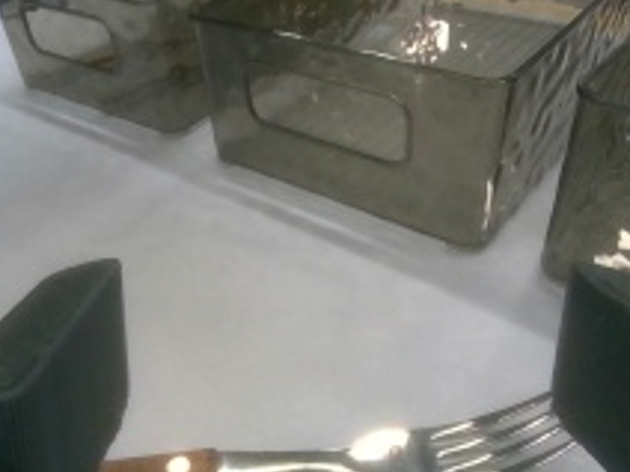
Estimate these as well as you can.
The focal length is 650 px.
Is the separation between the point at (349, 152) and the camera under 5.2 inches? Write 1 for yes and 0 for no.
0

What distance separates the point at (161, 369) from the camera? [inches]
Along the camera's viewing axis, the point at (161, 369) is 9.0 inches out.

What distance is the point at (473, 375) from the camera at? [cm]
From where the picture was taken, the point at (473, 375) is about 22.2 centimetres away.

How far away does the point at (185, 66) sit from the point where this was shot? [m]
The estimated depth of the point at (185, 66) from the camera is 0.343 metres.

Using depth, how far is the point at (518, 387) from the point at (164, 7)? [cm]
The estimated distance from the point at (164, 7) to the point at (518, 387) is 23.9 centimetres.

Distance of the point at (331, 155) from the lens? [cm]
The range from the camera to the point at (331, 155) is 28.8 centimetres.

